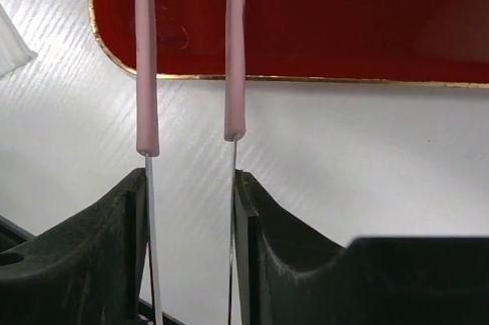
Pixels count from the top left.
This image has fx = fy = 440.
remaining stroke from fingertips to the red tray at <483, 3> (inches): 4
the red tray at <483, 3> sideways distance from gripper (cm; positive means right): 13
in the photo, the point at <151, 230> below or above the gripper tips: below
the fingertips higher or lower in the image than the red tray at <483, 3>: lower
